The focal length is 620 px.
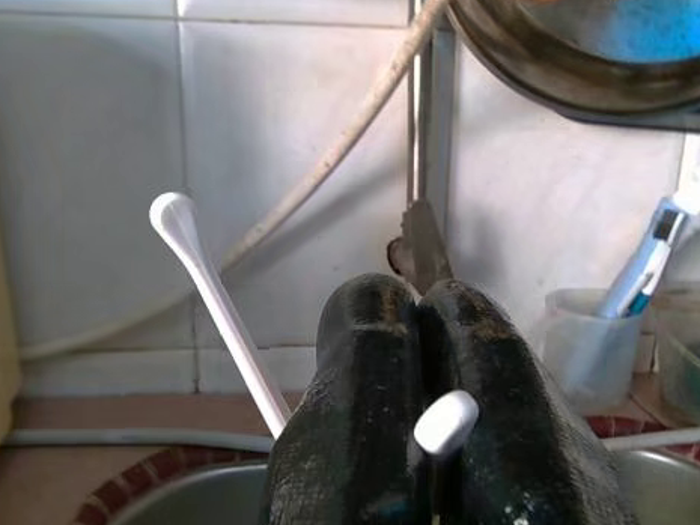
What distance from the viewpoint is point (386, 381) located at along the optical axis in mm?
66

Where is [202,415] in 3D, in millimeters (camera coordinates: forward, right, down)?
(438, -106, 110)

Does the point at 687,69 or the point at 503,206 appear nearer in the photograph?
the point at 687,69

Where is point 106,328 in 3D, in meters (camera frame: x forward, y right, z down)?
(0.444, -0.177, 0.048)

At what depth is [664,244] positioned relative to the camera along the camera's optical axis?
396 millimetres

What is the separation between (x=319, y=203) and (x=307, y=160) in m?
0.033

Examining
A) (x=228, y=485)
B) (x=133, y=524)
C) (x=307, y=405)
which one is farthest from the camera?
(x=228, y=485)

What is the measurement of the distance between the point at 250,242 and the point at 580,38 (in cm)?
25.3

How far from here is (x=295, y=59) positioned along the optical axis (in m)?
0.420

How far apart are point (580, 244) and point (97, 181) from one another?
1.205 feet

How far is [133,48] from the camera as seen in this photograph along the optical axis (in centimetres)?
40.8

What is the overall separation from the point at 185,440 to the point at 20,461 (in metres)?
0.099

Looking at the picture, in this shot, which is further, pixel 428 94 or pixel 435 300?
pixel 428 94

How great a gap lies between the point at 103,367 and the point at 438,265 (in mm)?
261

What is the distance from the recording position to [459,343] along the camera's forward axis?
72 millimetres

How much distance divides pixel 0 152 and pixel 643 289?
0.452 metres

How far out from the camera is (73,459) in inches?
15.12

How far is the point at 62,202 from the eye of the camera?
1.394 ft

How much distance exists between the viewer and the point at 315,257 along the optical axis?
1.496 ft

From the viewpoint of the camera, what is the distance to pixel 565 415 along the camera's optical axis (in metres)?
0.063

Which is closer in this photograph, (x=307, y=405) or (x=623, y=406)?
(x=307, y=405)

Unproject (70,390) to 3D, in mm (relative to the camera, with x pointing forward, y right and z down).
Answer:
(457, -209, 95)

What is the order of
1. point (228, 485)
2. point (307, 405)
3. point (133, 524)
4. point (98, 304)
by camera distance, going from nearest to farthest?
point (307, 405) < point (133, 524) < point (228, 485) < point (98, 304)
